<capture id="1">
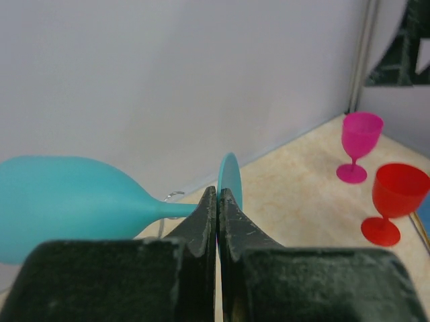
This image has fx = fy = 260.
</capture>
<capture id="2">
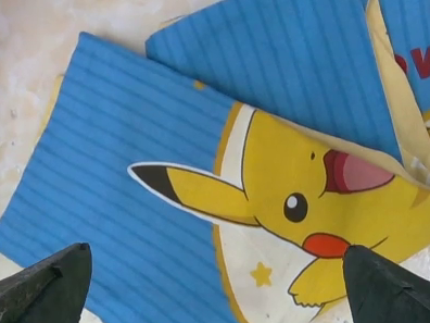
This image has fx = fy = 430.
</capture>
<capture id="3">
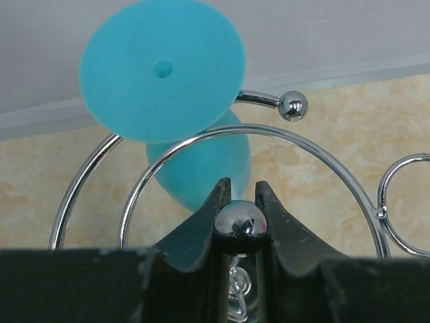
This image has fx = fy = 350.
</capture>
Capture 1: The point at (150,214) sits 17.5 cm from the camera.
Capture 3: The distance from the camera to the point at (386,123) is 41.8 cm.
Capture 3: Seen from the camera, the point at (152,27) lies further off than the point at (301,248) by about 8.5 cm.
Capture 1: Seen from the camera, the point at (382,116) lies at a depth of 81.1 cm.
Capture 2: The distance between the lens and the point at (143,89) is 31.6 cm.
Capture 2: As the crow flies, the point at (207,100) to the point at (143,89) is 5.2 cm.
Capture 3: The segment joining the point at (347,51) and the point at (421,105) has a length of 11.9 cm.
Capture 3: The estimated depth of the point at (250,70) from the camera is 43.0 cm.
